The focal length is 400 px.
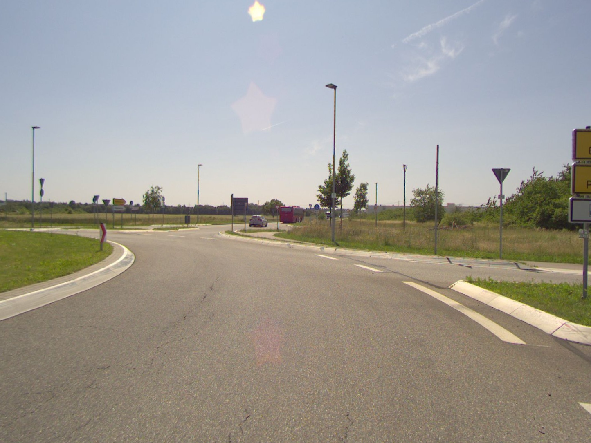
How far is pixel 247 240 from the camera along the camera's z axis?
2001cm

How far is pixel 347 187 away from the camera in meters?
26.0

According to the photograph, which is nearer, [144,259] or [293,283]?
[293,283]

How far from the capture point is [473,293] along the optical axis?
7.50 m

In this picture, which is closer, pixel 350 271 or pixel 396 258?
pixel 350 271

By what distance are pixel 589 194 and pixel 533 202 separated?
158 feet

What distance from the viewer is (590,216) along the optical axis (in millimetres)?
6985

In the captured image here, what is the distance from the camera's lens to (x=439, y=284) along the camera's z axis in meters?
8.72

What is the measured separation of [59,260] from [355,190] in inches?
2118

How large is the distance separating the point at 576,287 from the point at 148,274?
323 inches

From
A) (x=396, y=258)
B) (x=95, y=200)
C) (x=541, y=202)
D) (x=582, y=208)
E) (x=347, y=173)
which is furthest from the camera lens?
(x=541, y=202)

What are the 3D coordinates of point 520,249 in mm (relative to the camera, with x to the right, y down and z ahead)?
(9867, 1160, 18249)

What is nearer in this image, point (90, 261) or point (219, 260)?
point (90, 261)

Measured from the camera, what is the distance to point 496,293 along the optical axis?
23.2 feet

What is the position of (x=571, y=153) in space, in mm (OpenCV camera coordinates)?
(4615, -1094, 6962)

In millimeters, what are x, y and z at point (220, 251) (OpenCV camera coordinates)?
(-2552, 969, 13567)

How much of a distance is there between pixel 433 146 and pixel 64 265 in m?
12.3

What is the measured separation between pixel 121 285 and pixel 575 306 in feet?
24.8

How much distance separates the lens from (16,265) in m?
7.46

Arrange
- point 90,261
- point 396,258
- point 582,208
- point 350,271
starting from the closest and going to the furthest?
point 582,208 < point 90,261 < point 350,271 < point 396,258

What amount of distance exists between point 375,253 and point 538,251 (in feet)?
26.0

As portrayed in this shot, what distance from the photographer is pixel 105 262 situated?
878 cm

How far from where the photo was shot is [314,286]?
7.77 metres
